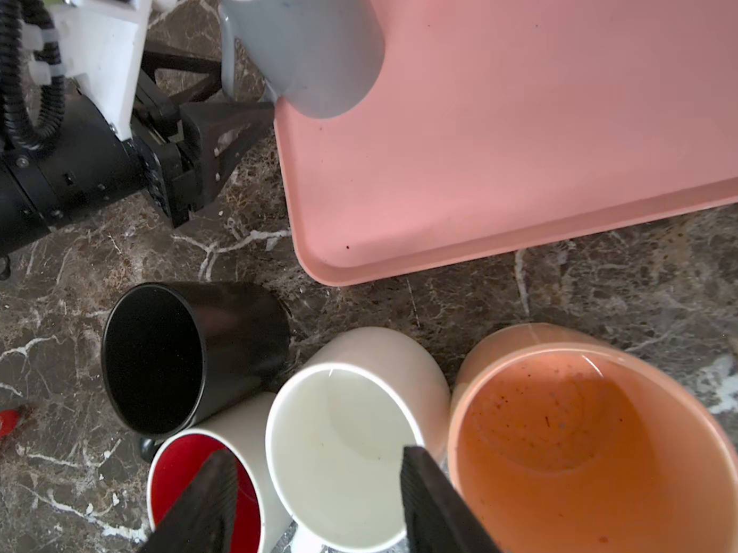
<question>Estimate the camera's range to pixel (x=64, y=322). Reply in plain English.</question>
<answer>Somewhere near 33.3 centimetres.</answer>
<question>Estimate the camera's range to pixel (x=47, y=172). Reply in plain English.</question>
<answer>Somewhere near 15.4 centimetres.</answer>
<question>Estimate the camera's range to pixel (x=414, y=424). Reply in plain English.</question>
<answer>Somewhere near 15.8 centimetres.</answer>
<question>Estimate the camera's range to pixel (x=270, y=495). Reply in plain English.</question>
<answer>Somewhere near 19.1 centimetres.</answer>
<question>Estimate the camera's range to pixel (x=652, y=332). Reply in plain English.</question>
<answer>Somewhere near 21.7 centimetres.</answer>
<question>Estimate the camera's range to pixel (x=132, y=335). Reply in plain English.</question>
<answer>Somewhere near 21.0 centimetres.</answer>
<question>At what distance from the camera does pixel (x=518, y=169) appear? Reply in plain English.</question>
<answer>About 23.0 centimetres from the camera.</answer>
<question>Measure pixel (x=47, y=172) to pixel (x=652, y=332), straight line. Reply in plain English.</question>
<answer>Roughly 32.5 centimetres.</answer>
